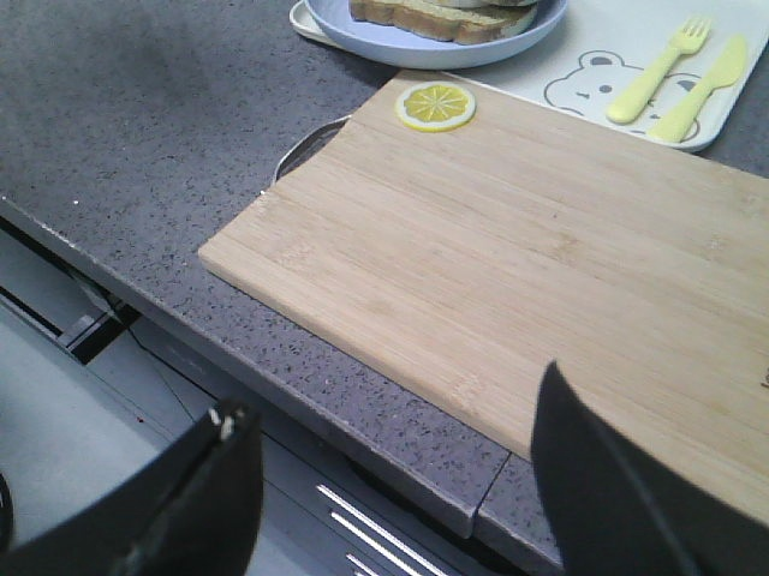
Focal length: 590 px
(1) teleop check: sideways distance from claw to the cutting board at x=505, y=252? (in centimeters)
Solution: Right 6.9 centimetres.
(2) What's the camera's distance to the cutting board at x=505, y=252? (in centimeters)
Solution: 34.9 centimetres.
